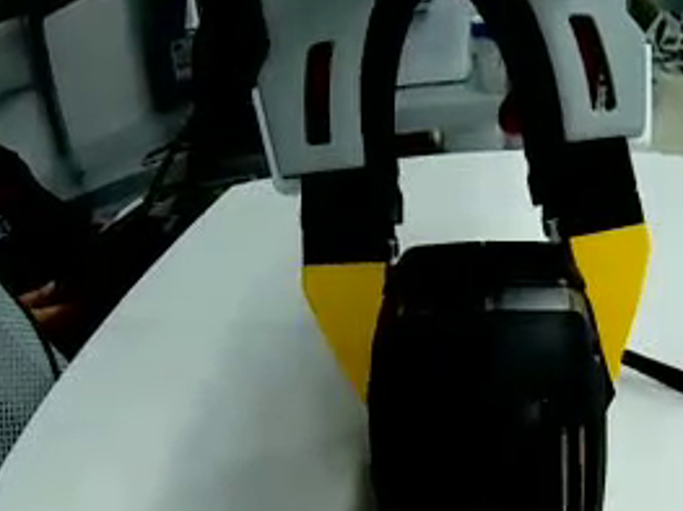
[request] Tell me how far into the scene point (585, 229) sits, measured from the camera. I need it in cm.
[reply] 12.6 cm
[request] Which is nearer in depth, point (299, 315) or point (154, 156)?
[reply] point (299, 315)
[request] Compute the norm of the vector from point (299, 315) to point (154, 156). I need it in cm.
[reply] 105.5 cm
